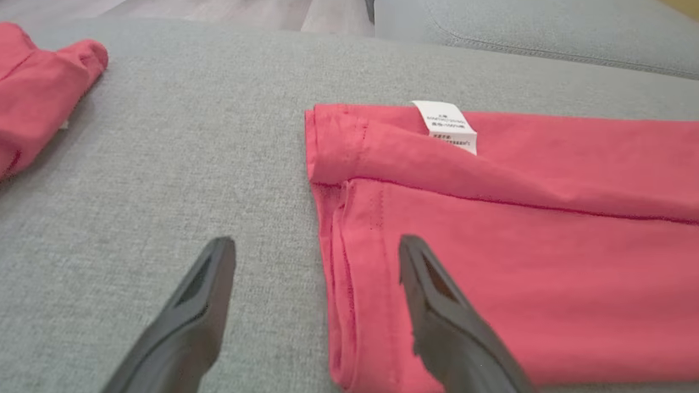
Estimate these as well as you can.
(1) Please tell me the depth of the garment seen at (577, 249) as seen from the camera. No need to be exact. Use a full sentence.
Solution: The range from the camera to the garment seen at (577, 249) is 7 inches.
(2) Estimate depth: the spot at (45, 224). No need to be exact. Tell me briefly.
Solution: The scene depth at the spot at (45, 224) is 6 inches.
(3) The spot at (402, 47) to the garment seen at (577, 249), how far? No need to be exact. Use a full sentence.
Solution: The spot at (402, 47) and the garment seen at (577, 249) are 10 inches apart.
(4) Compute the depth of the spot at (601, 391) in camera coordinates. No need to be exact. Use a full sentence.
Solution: The estimated depth of the spot at (601, 391) from the camera is 5 inches.
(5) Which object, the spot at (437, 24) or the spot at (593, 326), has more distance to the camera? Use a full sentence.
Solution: Of the spot at (437, 24) and the spot at (593, 326), the one with the larger depth is the spot at (437, 24).
